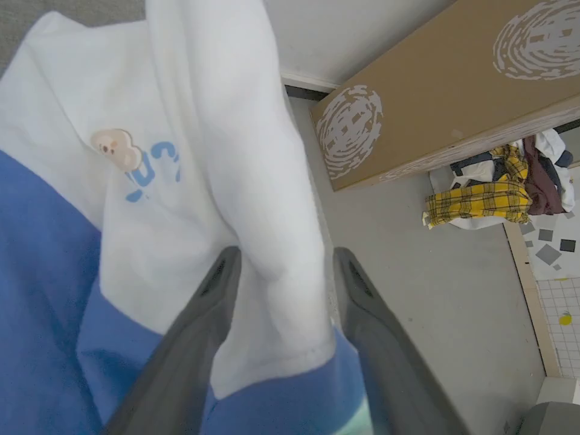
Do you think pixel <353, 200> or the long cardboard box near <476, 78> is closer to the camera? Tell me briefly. The long cardboard box near <476, 78>, I think.
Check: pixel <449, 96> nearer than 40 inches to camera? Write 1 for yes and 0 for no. 1
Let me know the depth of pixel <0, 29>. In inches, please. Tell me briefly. Depth: 5.2 inches.
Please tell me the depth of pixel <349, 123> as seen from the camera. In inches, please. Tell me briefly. 29.0 inches from the camera.
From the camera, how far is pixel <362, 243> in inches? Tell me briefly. Approximately 34.7 inches.
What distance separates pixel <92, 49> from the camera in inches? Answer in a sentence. It's about 5.0 inches away.
